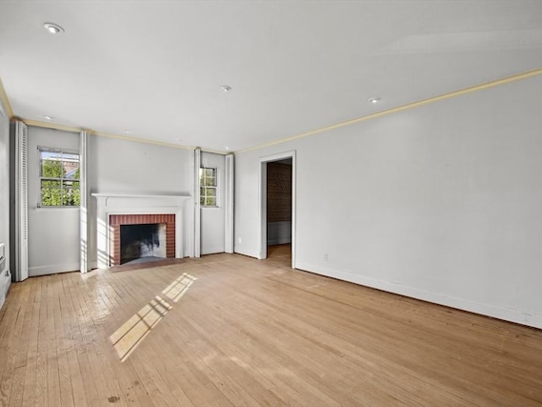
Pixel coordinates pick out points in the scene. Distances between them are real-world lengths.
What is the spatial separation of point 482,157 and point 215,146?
4.77m

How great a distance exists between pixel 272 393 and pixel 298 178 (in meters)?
3.82

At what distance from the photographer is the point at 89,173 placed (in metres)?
5.03

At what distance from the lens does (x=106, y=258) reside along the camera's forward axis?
204 inches

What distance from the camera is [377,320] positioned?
9.64 ft

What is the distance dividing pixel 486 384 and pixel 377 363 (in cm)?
70

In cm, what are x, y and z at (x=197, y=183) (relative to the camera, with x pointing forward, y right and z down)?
(629, -166, -45)

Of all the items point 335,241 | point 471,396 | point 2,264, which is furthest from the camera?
point 335,241

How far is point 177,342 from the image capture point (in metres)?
2.44

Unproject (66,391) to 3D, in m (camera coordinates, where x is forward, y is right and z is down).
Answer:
(1.81, -1.33, 1.22)

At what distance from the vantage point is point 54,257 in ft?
15.5

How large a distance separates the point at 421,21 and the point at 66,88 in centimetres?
363

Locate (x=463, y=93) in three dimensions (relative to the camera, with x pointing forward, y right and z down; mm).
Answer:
(3180, 2208, -1257)

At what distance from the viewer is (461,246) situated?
319 centimetres

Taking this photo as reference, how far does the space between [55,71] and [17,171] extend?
2.42 m

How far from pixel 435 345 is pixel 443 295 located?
111cm

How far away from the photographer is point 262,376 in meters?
1.98

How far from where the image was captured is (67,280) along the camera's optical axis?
14.3 ft

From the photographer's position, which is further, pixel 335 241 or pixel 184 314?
pixel 335 241

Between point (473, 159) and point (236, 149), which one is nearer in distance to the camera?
point (473, 159)

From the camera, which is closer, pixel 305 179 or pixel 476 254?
pixel 476 254

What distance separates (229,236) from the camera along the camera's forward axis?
678 centimetres

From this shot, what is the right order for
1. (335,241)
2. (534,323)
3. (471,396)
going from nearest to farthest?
(471,396)
(534,323)
(335,241)
